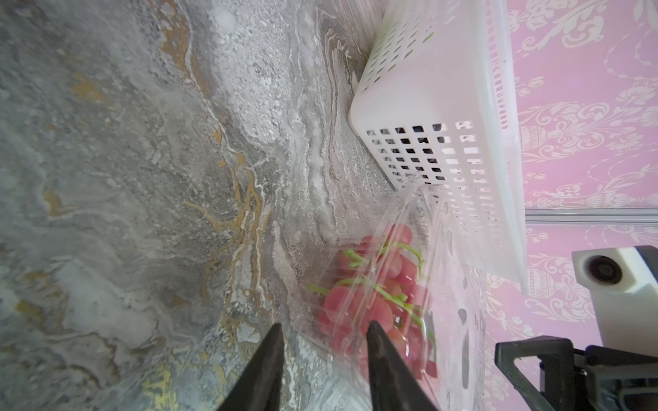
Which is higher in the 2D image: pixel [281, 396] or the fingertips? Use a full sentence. In the 2D image, the fingertips appear higher than pixel [281, 396].
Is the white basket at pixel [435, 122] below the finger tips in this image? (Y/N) N.
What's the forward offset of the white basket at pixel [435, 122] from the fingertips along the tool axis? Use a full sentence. Along the tool axis, the white basket at pixel [435, 122] sits beyond the tool tip by 0.085 meters.
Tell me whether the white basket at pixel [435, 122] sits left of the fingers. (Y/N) N.
